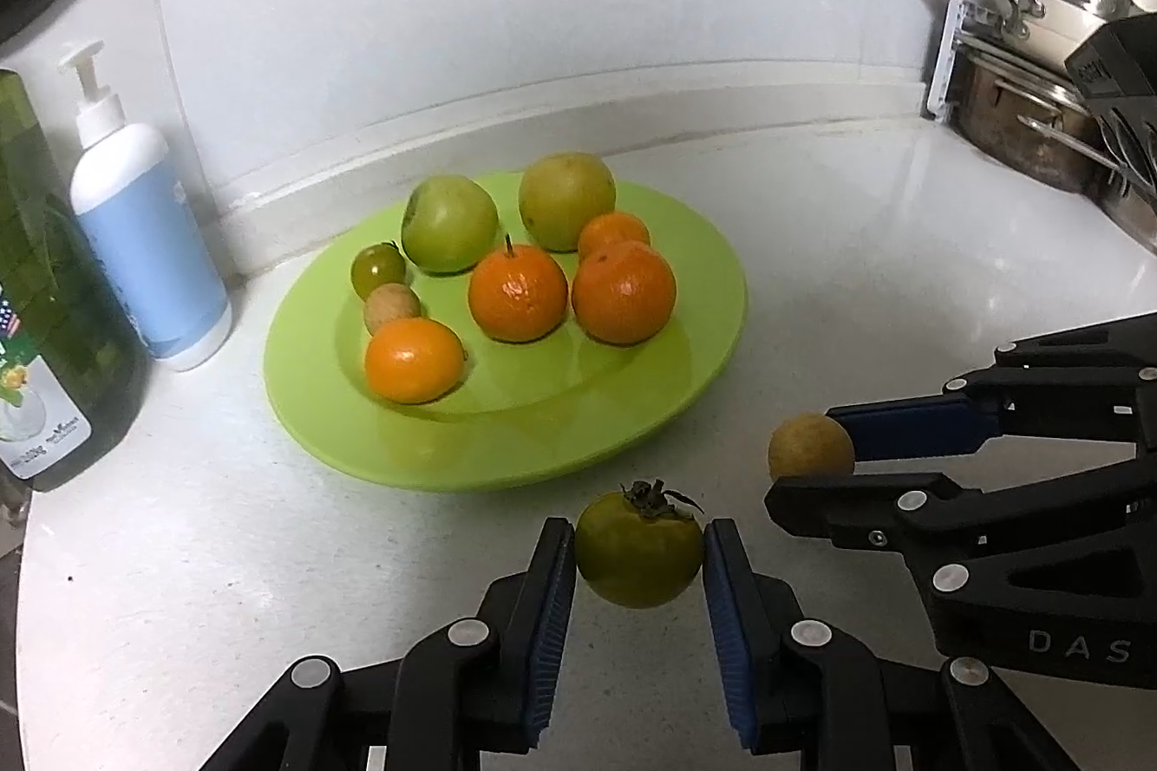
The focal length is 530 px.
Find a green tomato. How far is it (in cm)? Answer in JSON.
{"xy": [639, 550], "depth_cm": 10.9}
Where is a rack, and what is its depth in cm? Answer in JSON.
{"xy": [944, 58], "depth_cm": 45.1}
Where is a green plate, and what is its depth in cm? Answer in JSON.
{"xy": [715, 322], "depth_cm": 21.2}
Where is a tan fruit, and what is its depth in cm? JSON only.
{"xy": [808, 447], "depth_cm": 14.7}
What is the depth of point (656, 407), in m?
0.180
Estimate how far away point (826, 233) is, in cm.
29.9
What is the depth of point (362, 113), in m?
0.267
